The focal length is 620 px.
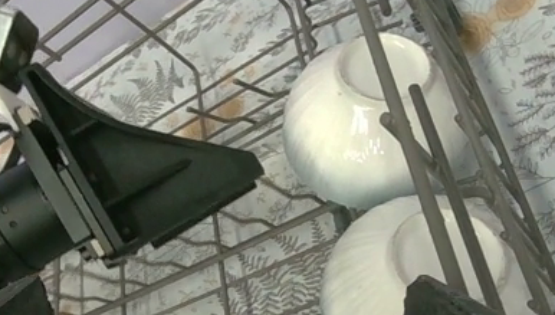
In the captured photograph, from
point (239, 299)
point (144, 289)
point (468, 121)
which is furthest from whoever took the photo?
point (144, 289)

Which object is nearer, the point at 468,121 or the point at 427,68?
the point at 468,121

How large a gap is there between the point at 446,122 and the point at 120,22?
48.1 cm

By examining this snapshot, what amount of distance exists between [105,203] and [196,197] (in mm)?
44

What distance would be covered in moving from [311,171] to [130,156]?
123 millimetres

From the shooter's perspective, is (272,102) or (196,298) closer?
(196,298)

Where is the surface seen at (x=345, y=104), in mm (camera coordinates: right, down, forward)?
(38, -29, 361)

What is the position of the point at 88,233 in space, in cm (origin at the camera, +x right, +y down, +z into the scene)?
(-9.2, 3.7, 29.3)

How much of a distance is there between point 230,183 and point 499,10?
28.8cm

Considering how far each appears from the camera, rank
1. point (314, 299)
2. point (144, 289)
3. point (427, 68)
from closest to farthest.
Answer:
point (427, 68)
point (314, 299)
point (144, 289)

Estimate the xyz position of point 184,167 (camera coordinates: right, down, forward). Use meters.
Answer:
(-0.046, 0.005, 0.301)

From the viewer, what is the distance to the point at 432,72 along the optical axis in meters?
0.37

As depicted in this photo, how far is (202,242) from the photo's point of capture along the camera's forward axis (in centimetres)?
55.0

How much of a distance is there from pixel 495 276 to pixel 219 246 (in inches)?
11.54

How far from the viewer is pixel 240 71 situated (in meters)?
0.62

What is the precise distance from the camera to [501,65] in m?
0.47

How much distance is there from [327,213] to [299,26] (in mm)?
198

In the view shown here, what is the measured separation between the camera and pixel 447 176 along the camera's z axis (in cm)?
23.1

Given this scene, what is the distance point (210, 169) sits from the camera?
0.998ft

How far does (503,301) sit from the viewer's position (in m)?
0.29

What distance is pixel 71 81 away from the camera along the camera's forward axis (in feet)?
2.61

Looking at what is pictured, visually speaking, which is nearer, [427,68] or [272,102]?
[427,68]

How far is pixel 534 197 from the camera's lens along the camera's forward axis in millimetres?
414
